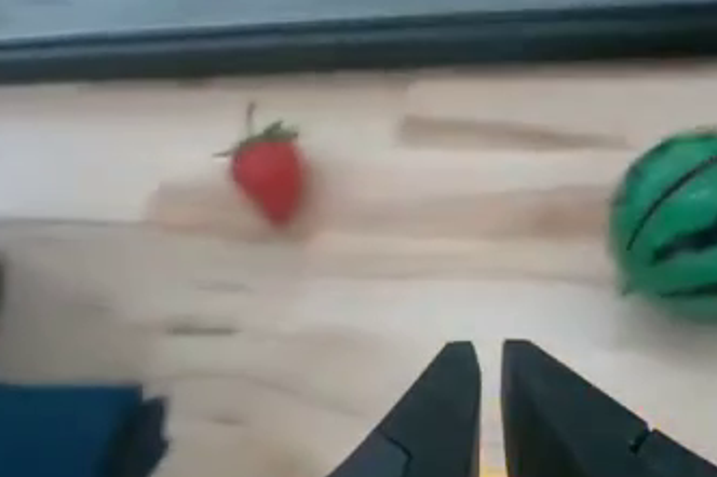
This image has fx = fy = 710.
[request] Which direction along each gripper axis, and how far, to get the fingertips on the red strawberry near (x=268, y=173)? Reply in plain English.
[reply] Move the gripper 7.6 cm to the left, 2.2 cm down and 20.0 cm forward.
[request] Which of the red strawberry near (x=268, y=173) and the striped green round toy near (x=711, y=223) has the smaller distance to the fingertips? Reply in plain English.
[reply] Go with the striped green round toy.
